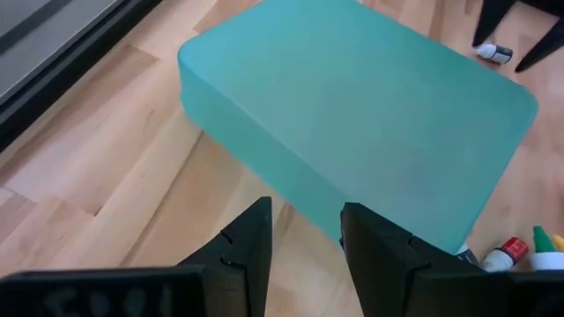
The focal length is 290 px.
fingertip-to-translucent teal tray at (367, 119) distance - 12.3 cm
